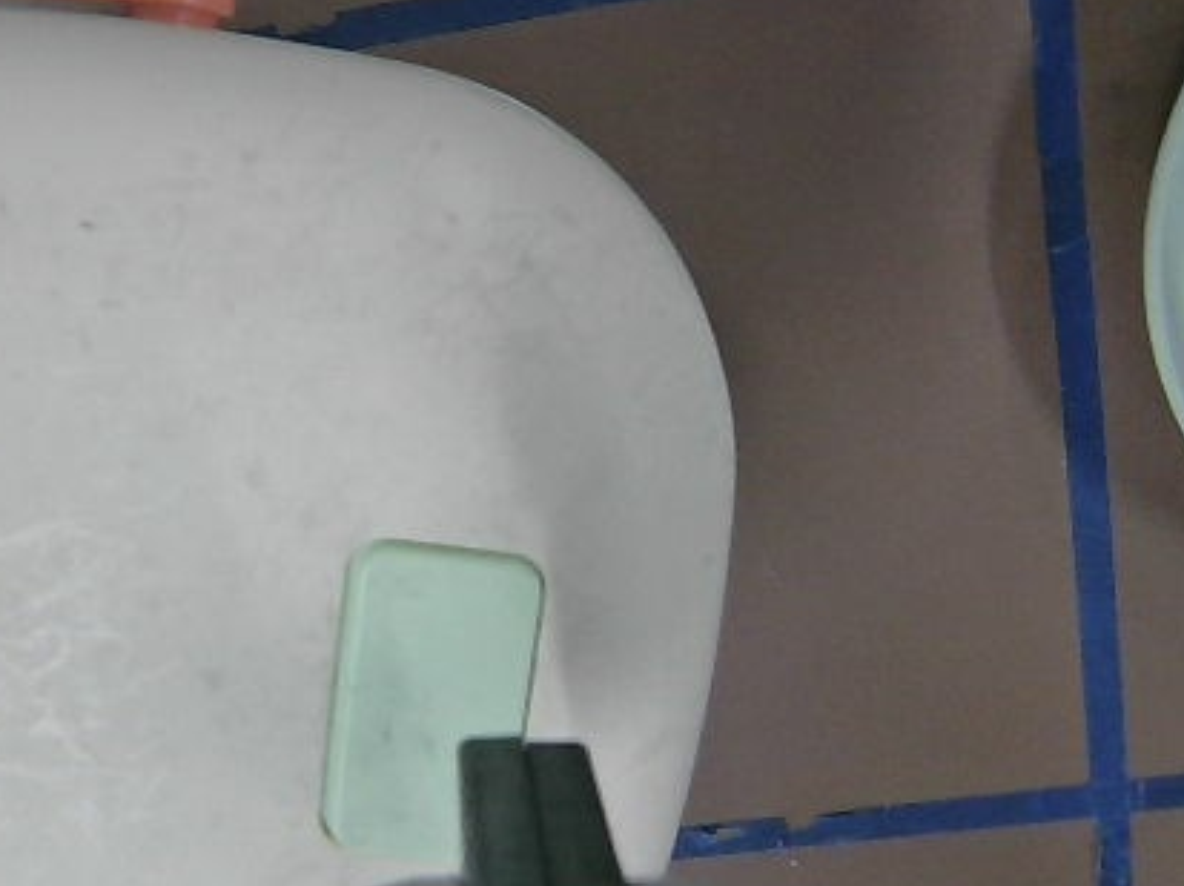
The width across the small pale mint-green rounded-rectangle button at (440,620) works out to 26 mm.
